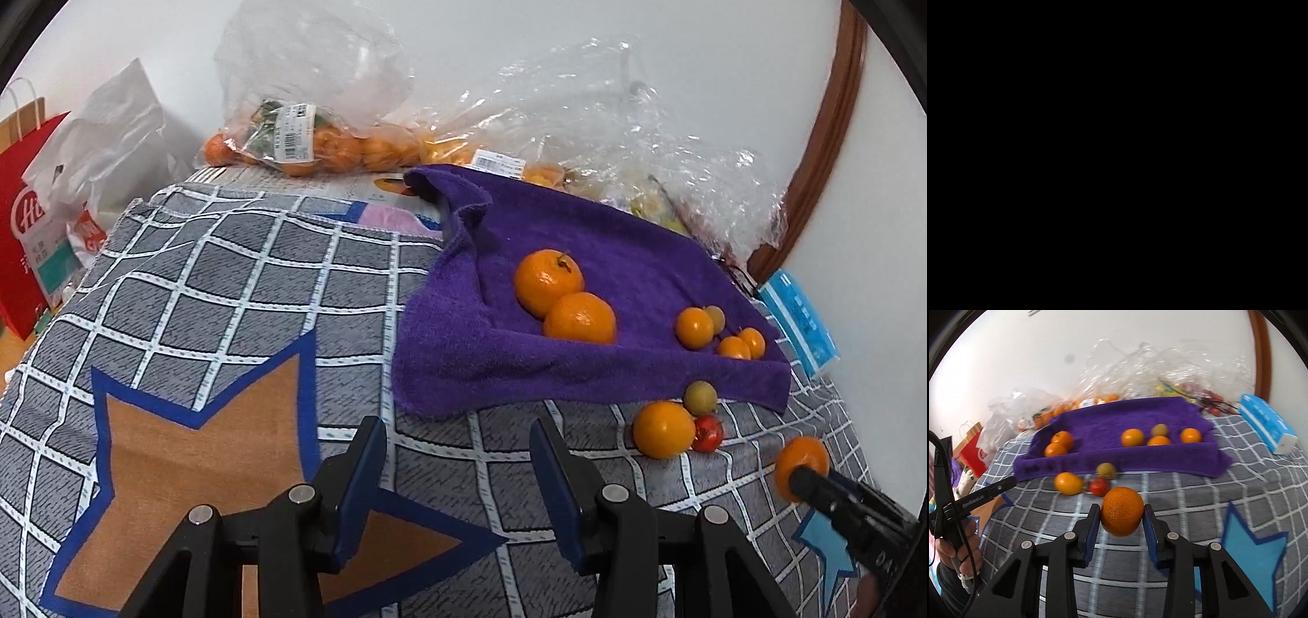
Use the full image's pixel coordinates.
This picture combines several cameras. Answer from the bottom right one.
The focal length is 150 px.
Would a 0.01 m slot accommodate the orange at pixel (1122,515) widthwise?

No.

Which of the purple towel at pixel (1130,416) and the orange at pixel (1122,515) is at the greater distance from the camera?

The purple towel.

